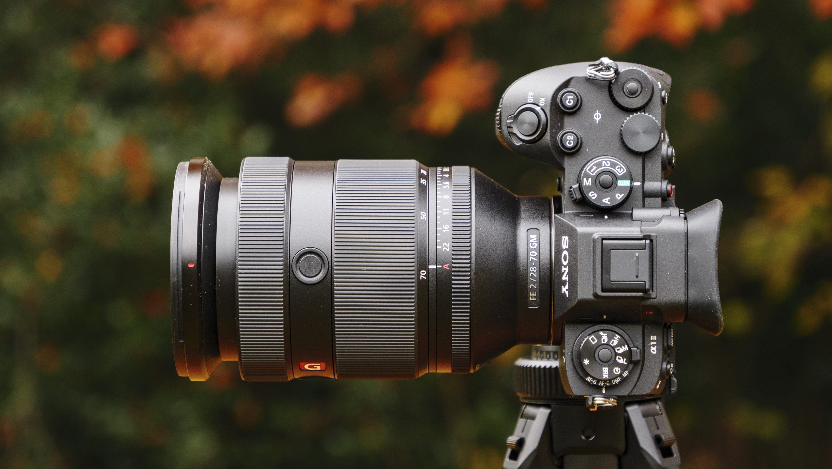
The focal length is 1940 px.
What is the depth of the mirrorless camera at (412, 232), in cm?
76.8
